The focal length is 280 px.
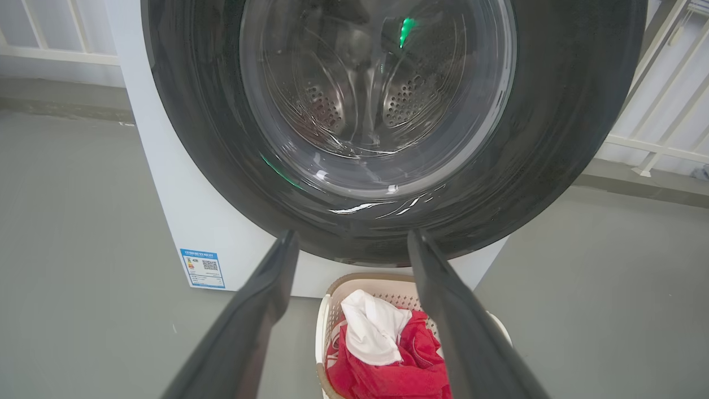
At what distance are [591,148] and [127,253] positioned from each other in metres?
0.892

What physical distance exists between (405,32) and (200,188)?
1.262ft

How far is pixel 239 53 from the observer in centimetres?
33.6

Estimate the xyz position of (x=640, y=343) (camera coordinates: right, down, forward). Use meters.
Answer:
(0.705, 0.358, 0.655)

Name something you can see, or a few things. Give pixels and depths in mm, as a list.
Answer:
- steel drum [409, 96]: 391 mm

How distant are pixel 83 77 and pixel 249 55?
115.6cm

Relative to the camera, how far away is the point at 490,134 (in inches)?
14.21

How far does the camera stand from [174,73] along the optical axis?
1.014ft

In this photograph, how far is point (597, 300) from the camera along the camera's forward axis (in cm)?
75.1

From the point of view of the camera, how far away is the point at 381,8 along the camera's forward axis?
326 millimetres

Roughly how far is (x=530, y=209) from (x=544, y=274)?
600mm

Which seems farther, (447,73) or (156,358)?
(156,358)

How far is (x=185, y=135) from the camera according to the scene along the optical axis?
1.161 ft

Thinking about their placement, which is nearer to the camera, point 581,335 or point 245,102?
point 245,102

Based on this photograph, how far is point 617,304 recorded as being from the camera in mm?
747

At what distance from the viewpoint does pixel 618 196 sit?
4.003ft

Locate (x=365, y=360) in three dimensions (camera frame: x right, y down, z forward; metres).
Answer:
(0.017, 0.243, 0.422)

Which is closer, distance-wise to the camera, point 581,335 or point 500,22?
point 500,22
